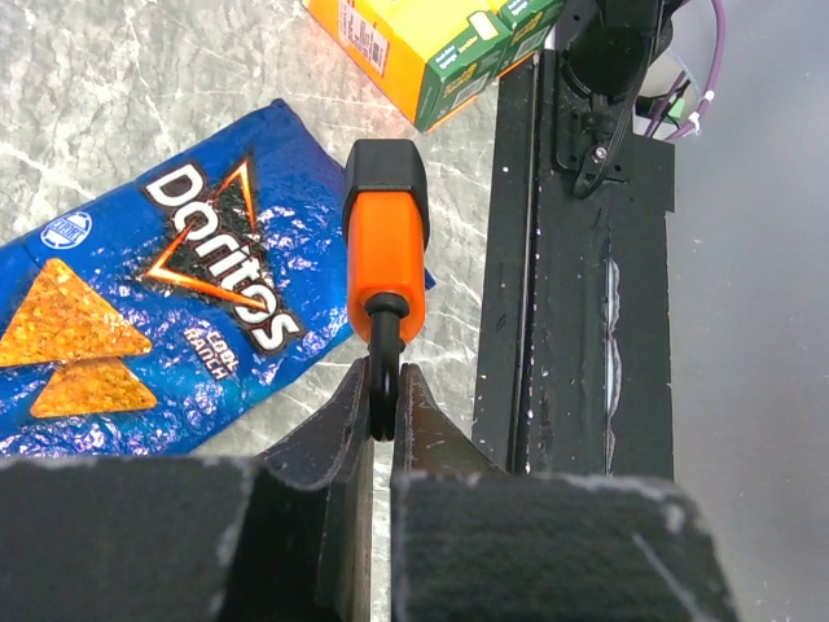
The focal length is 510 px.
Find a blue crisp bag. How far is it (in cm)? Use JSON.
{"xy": [165, 305], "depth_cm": 30.3}
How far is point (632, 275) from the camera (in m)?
0.405
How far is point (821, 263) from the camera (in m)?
0.447
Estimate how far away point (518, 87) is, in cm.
43.4
